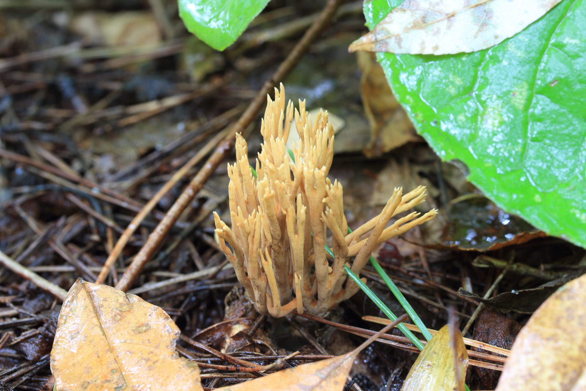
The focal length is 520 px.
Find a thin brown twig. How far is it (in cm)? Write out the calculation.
Position in the image: (393, 336)
Edge pixels: (298, 313), (506, 361)
Span in pixels = sqrt((506 - 298)**2 + (361 - 313)**2) = 213 px
Real span ~ 5.4 cm
Depth = focal length * real span / span in pixels = 520 * 5.4 / 213 = 13.2 cm
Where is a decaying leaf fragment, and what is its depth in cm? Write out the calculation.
Position in the image: (382, 110)
Edge pixels: (364, 52), (394, 148)
Span in pixels = sqrt((394 - 364)**2 + (148 - 52)**2) = 101 px
Real span ~ 3.8 cm
Depth = focal length * real span / span in pixels = 520 * 3.8 / 101 = 19.6 cm
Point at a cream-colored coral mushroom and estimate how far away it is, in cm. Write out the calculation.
Position in the image: (298, 217)
Edge pixels: (281, 85), (317, 314)
Span in pixels = sqrt((317 - 281)**2 + (314 - 85)**2) = 232 px
Real span ~ 5.4 cm
Depth = focal length * real span / span in pixels = 520 * 5.4 / 232 = 12.1 cm
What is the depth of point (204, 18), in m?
0.137
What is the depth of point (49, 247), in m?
0.172
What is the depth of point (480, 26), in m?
0.125
